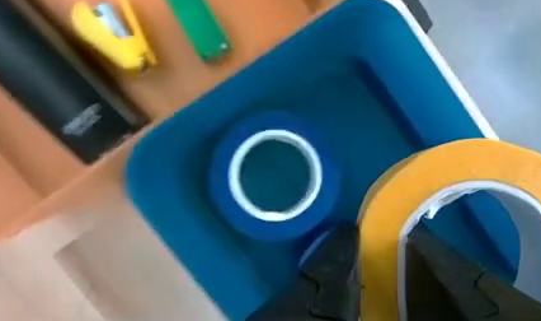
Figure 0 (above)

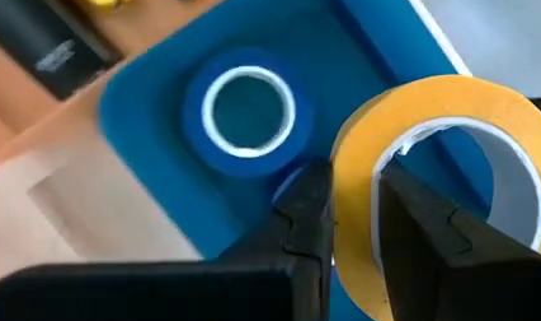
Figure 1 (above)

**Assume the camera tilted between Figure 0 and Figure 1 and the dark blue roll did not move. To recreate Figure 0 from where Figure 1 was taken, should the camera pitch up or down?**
up

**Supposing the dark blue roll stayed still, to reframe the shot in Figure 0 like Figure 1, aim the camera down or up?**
down

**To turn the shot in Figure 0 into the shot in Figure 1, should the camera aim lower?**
yes

